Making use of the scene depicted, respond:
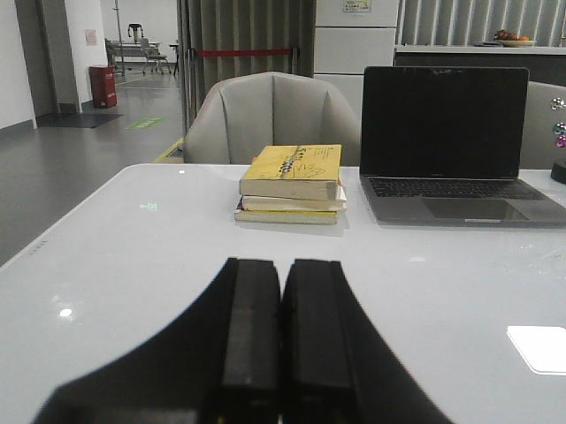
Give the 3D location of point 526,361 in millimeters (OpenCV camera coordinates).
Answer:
(211, 147, 380)

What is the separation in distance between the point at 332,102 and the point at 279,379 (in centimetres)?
115.5

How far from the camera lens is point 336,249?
22.48 inches

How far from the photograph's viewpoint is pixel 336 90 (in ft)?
3.982

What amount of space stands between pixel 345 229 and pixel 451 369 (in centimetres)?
28.4

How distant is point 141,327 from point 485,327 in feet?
1.094

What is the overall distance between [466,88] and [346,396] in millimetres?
835

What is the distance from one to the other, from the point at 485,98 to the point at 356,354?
33.04 inches

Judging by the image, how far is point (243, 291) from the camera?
0.098m

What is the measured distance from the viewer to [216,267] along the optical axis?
53.0cm

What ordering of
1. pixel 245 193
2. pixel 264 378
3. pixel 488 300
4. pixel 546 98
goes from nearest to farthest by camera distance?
pixel 264 378
pixel 488 300
pixel 245 193
pixel 546 98

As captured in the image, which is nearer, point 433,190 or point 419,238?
point 419,238

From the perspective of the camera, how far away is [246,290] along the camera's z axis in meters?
0.099

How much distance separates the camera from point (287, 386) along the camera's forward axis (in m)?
0.071

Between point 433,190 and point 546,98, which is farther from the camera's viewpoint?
point 546,98

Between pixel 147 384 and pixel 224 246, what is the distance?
0.521 meters

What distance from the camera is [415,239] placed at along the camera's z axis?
60.0 centimetres

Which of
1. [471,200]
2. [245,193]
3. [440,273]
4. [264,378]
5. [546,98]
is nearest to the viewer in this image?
[264,378]

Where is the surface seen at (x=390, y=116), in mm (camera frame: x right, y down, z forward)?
(200, -143, 813)

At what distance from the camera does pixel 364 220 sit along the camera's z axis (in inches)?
25.99

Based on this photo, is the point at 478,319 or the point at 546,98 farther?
the point at 546,98

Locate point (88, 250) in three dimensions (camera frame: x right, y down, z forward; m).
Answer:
(-0.253, 0.076, 0.568)

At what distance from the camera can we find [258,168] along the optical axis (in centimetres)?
69.9
